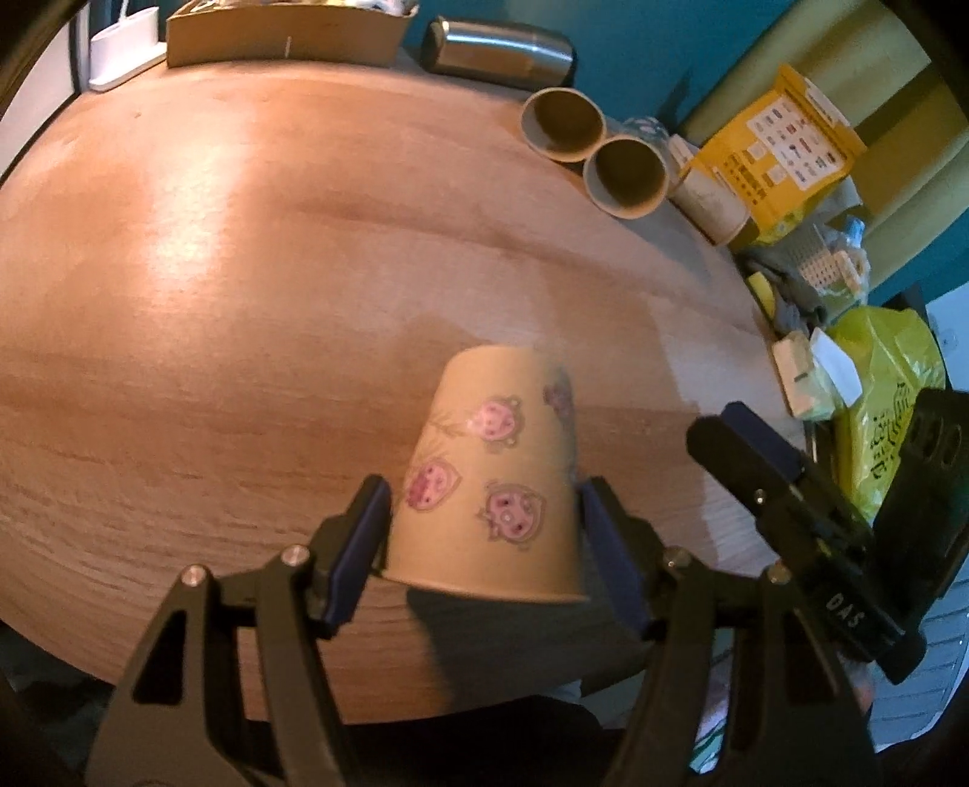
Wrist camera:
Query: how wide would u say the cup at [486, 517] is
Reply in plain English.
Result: About 5.3 cm, judging by the image.
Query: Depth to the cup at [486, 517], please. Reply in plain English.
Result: Looks like 9.4 cm.
